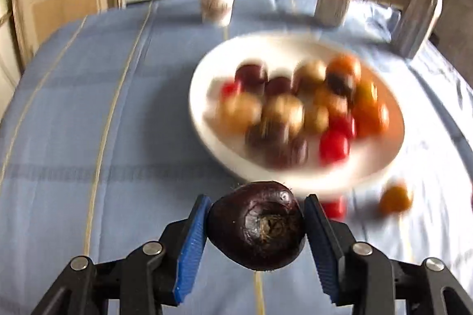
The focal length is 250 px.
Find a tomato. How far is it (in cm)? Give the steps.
Pixel: (333, 143)
Opposite edges: (334, 131), (334, 163)
Span in the image = 163 - 131 = 32 px
True span ≈ 3.2 cm
Depth = focal length · true span / span in the image = 250 · 3.2 / 32 = 25.0 cm
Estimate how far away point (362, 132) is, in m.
0.258
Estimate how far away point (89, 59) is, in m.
0.340
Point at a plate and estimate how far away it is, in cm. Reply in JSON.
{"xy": [281, 53], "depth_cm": 34.9}
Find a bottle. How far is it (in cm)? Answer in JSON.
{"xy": [415, 25], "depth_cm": 38.0}
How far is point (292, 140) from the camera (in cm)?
23.8
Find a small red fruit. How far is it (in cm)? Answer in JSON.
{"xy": [333, 210], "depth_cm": 20.5}
